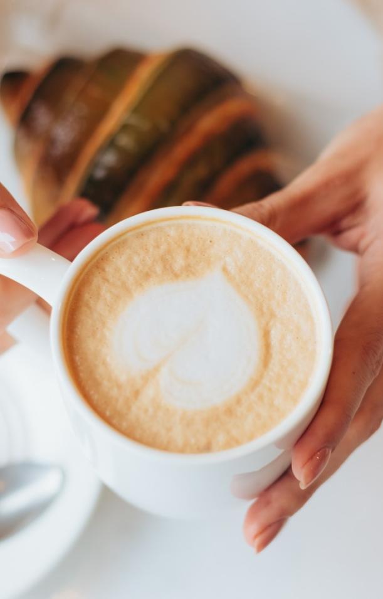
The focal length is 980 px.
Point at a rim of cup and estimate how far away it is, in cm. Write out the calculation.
Location: (289, 258)
Endpoints: (53, 308), (331, 356)
Size in the image = sqrt((331 - 53)^2 + (356 - 308)^2) = 282 px
Real size: about 8.9 cm
Distance from the camera = focal length * real size / size in the image = 980 * 8.9 / 282 = 30.9 cm
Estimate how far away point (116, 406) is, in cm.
30.3
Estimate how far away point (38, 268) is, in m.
0.322
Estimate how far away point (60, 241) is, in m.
0.451
